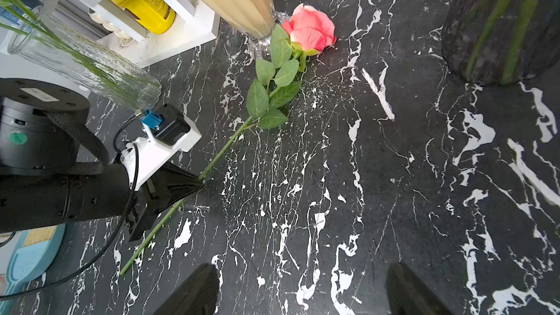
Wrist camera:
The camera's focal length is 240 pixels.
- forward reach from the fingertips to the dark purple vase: 137 millimetres.
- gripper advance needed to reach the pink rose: 294 millimetres.
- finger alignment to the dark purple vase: Right 153 millimetres and up 90 millimetres.
